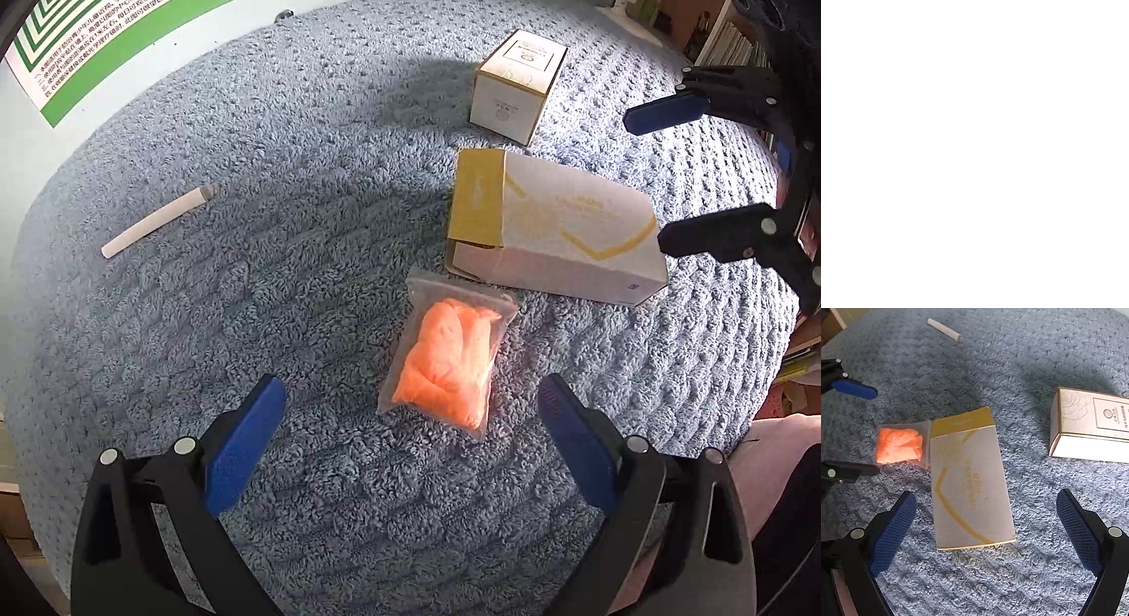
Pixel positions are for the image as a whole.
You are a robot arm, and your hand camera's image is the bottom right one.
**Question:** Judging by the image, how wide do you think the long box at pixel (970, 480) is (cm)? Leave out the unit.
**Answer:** 5.6

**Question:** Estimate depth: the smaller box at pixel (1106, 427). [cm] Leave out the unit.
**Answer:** 13.3

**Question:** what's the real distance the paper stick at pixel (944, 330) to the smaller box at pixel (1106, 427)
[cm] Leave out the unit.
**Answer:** 28.7

